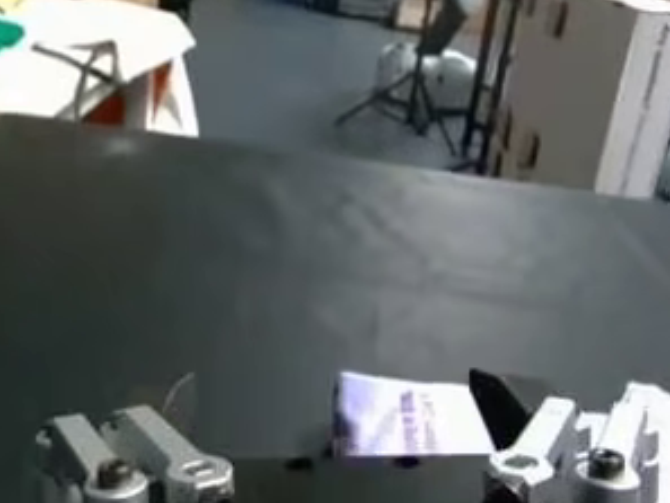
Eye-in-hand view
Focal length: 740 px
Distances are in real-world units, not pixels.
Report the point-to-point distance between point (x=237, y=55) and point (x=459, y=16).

about 1.38 m

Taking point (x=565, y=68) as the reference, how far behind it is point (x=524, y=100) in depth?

about 0.24 m

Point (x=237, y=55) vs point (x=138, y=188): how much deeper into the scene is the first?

about 3.82 m

